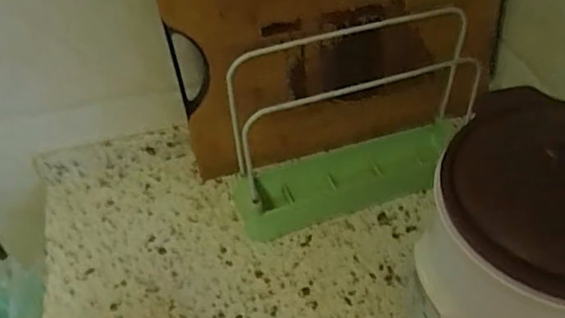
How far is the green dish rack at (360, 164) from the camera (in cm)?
64.4
